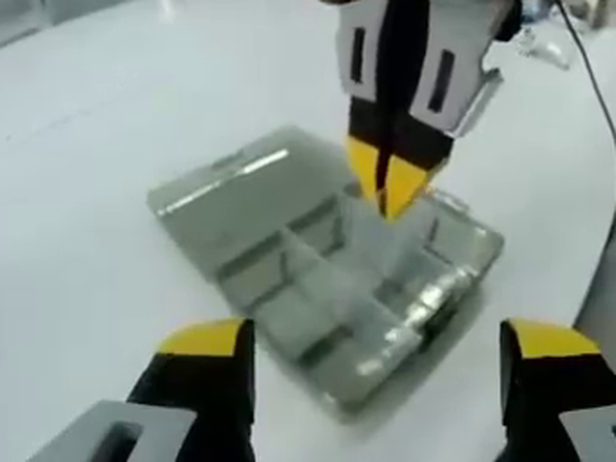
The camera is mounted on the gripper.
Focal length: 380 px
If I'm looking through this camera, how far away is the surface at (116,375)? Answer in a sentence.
The z-distance from the camera to the surface at (116,375) is 0.230 meters.
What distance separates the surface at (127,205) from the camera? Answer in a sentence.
Seen from the camera, the surface at (127,205) lies at a depth of 0.339 meters.
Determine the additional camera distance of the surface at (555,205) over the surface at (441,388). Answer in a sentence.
The surface at (555,205) is farther from the camera than the surface at (441,388) by 0.107 meters.
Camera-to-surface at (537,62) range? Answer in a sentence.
In camera coordinates, the surface at (537,62) has a depth of 0.601 meters.
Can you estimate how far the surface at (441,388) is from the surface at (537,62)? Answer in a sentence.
Measured in 3D, the distance from the surface at (537,62) to the surface at (441,388) is 0.675 meters.
